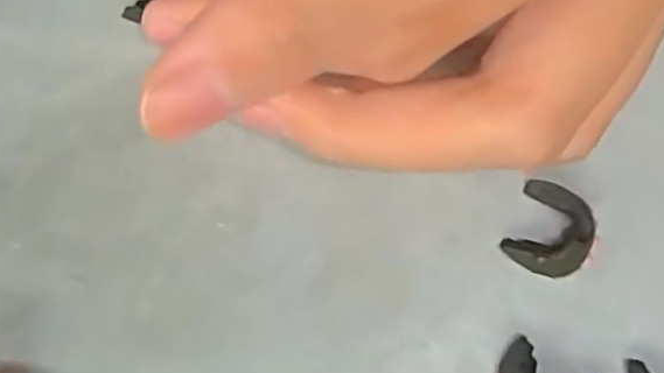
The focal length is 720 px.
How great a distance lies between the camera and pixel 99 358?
0.393ft

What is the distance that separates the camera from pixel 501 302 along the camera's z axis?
0.135 metres

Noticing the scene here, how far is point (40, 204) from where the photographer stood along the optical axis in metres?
0.125

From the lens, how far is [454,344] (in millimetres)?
132

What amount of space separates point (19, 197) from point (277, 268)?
4.9 centimetres

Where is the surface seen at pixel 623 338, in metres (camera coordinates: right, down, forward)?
(0.047, 0.025, 0.137)

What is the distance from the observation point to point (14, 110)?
0.128 m

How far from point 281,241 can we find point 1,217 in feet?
0.168

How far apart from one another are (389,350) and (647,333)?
0.043m

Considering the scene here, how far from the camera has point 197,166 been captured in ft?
0.430

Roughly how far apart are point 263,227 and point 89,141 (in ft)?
0.119

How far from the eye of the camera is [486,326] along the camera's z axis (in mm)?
134

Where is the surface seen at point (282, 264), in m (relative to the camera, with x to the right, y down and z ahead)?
(-0.009, 0.014, 0.130)

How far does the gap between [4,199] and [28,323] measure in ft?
0.075

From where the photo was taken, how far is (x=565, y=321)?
136 millimetres

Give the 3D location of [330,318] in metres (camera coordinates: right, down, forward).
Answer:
(-0.001, 0.023, 0.129)

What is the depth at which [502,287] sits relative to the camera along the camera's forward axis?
135mm
